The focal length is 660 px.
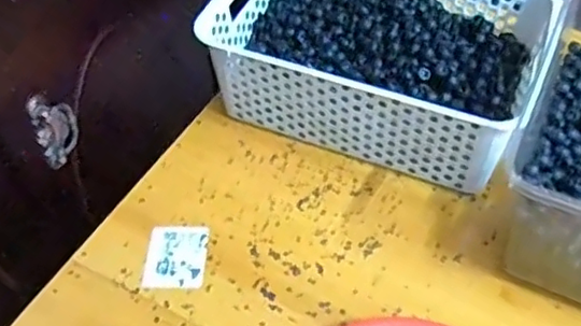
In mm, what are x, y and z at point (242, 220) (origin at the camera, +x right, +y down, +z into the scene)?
(-43, 51, 594)

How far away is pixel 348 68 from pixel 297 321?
0.240 meters

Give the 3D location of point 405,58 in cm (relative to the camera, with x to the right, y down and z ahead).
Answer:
(10.9, -10.0, 61.9)

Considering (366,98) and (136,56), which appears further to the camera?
(136,56)

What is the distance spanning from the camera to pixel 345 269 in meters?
0.562

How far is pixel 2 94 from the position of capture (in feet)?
1.842

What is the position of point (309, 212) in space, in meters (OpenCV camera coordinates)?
(0.017, 0.045, 0.600)

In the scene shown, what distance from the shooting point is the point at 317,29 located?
65.3 centimetres

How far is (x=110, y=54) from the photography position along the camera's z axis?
25.68 inches

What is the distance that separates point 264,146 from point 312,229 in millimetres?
107

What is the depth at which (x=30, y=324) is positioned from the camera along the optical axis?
53.7 centimetres

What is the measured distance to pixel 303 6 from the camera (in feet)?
2.270

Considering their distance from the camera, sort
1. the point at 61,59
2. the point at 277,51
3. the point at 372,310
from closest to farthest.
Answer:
the point at 372,310, the point at 61,59, the point at 277,51

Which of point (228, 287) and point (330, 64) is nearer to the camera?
point (228, 287)

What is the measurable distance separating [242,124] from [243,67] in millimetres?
85

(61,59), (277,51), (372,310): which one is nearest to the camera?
(372,310)

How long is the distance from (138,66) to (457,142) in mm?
344

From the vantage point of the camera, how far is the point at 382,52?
62.3 centimetres

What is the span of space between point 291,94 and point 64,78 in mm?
213

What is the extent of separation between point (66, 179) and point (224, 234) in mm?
186

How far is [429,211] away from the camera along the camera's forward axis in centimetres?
59.9

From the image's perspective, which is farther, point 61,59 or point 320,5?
point 320,5

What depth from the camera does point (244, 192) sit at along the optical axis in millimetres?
615
